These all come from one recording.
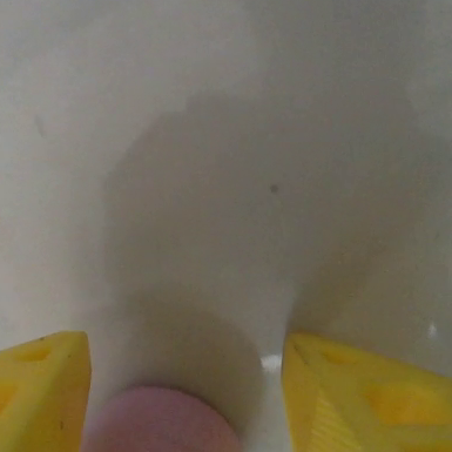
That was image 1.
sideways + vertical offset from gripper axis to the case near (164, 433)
left 0.004 m, down 0.013 m
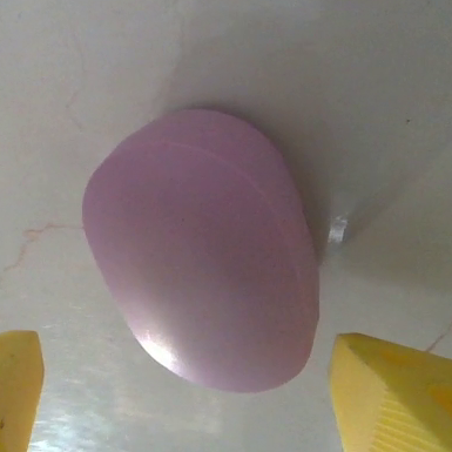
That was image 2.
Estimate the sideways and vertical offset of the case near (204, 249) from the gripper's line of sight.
right 0.003 m, up 0.024 m
